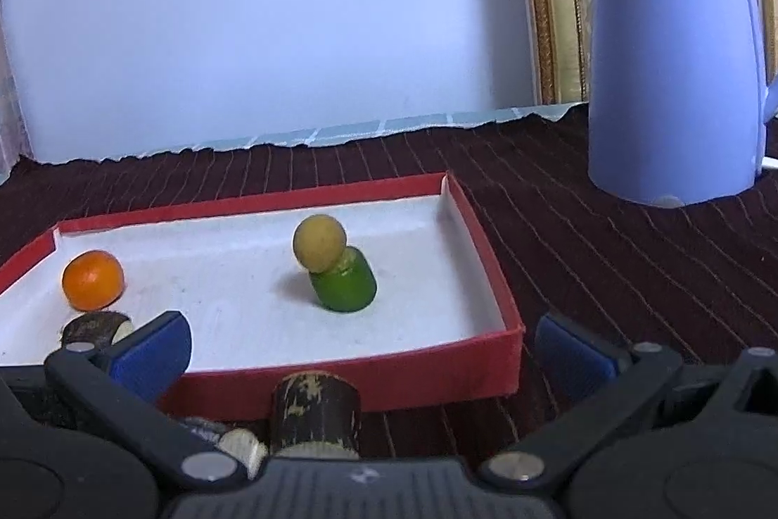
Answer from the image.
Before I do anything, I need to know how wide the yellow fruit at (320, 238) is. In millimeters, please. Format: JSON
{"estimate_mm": 28}
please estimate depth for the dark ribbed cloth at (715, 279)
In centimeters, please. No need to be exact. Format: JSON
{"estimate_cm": 24}
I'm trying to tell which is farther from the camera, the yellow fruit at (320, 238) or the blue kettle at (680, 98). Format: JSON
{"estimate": "blue kettle"}
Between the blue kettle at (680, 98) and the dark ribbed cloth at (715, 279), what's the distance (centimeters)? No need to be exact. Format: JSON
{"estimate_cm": 14}
